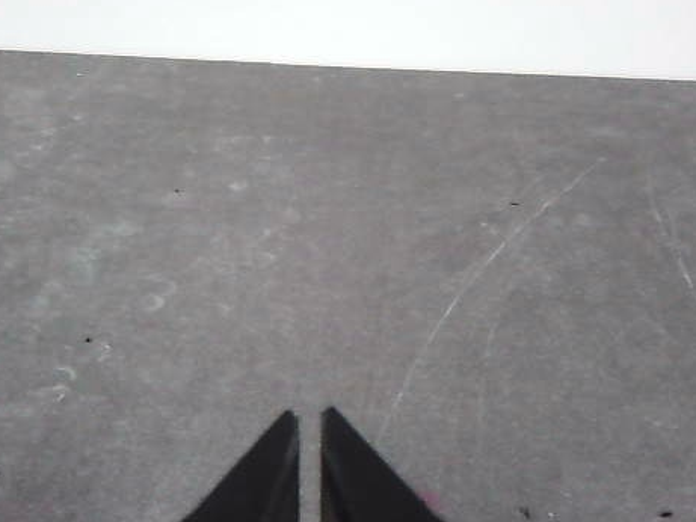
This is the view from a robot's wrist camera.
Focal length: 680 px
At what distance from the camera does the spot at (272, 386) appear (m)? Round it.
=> The distance from the camera to the spot at (272, 386) is 0.31 m.
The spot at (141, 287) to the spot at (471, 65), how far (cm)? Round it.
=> Going straight from the spot at (141, 287) to the spot at (471, 65) covers 50 cm.
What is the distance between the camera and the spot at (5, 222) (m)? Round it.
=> The z-distance from the camera to the spot at (5, 222) is 0.41 m.
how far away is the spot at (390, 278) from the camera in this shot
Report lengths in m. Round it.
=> The range from the camera to the spot at (390, 278) is 0.39 m.
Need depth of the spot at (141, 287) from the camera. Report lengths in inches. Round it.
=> Relative to the camera, the spot at (141, 287) sits at a depth of 14 in.
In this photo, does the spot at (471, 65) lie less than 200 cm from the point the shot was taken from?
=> yes
